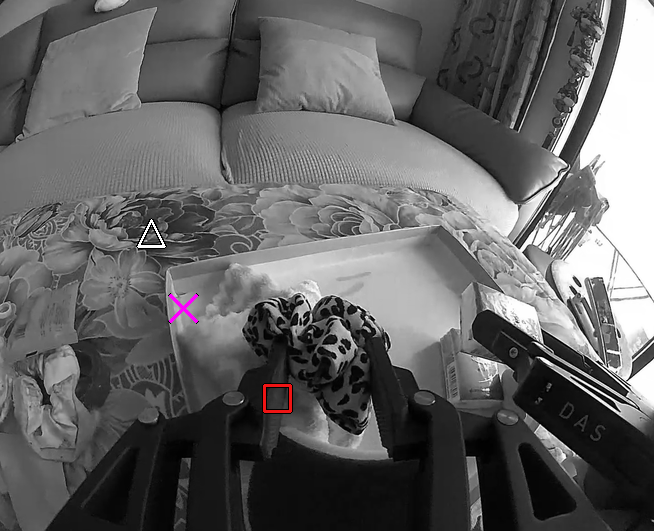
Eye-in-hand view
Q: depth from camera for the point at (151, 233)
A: 0.242m
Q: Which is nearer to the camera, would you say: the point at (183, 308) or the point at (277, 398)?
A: The point at (277, 398)
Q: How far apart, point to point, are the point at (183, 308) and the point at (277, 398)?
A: 0.139m
